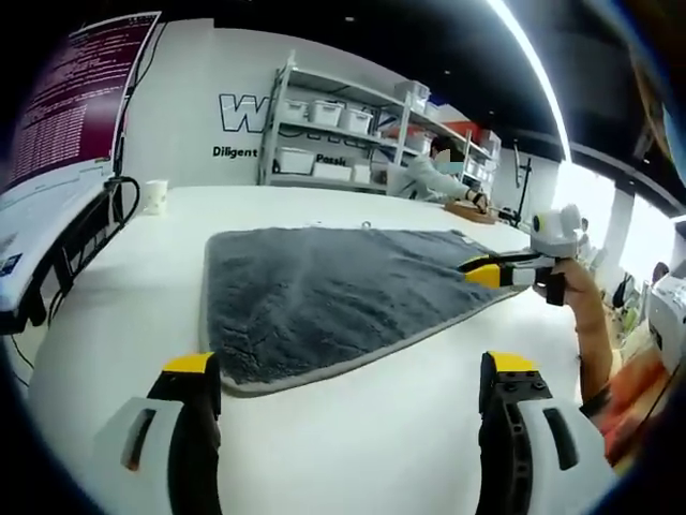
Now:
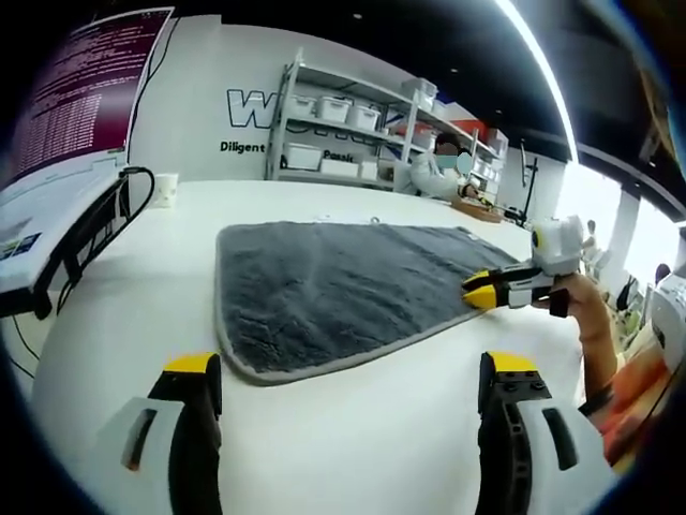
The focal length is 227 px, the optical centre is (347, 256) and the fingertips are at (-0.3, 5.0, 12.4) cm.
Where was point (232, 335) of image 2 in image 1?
[215, 345]
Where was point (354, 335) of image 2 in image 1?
[335, 343]
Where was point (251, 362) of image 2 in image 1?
[230, 373]
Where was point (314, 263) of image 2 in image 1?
[302, 270]
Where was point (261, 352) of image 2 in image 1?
[240, 363]
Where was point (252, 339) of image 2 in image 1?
[233, 349]
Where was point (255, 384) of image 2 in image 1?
[235, 395]
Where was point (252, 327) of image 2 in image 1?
[233, 337]
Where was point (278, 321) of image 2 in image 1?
[259, 330]
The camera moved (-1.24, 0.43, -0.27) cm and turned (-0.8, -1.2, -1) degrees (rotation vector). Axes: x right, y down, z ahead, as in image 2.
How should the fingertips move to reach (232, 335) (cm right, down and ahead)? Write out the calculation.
In image 1: (215, 345)
Lens distortion: too large to triangulate
Estimated depth ≈ 15.9 cm
Right of the camera ≈ -9.3 cm
Down from the camera ≈ 6.4 cm
Offset = (right, down, depth) - fingertips = (-9.3, 6.4, 15.9) - (-0.3, 5.0, 12.4) = (-9.0, 1.4, 3.5) cm
Is that point where the fingertips would close? no
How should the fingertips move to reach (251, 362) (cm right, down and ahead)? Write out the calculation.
In image 1: (230, 373)
Lens distortion: too large to triangulate
Estimated depth ≈ 14.1 cm
Right of the camera ≈ -7.0 cm
Down from the camera ≈ 7.6 cm
Offset = (right, down, depth) - fingertips = (-7.0, 7.6, 14.1) - (-0.3, 5.0, 12.4) = (-6.7, 2.6, 1.7) cm
Is that point where the fingertips would close? no
